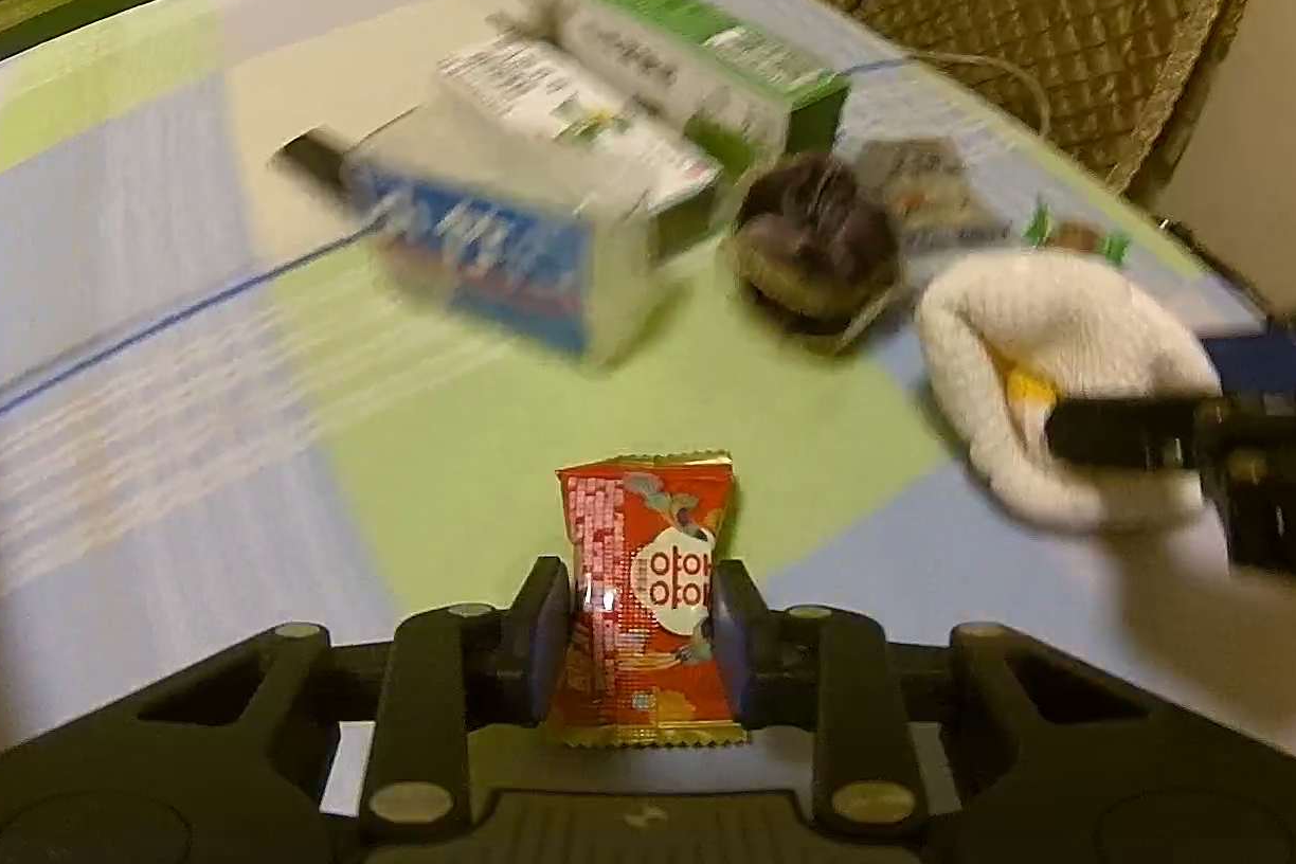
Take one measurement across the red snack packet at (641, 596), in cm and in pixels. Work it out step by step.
Real size ≈ 5.5 cm
Edges: (635, 459), (648, 743)
Size in pixels = √((648 − 635)² + (743 − 459)²) = 284 px
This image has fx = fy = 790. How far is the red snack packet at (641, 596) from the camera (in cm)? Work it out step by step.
Distance = focal length × real size ÷ size in pixels = 790 × 5.5 ÷ 284 = 15.3 cm
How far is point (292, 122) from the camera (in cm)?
30.9
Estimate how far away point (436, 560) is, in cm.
18.8
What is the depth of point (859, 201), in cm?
22.5
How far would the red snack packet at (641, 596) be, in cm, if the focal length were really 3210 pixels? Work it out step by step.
Distance = focal length × real size ÷ size in pixels = 3210 × 5.5 ÷ 284 = 62.2 cm
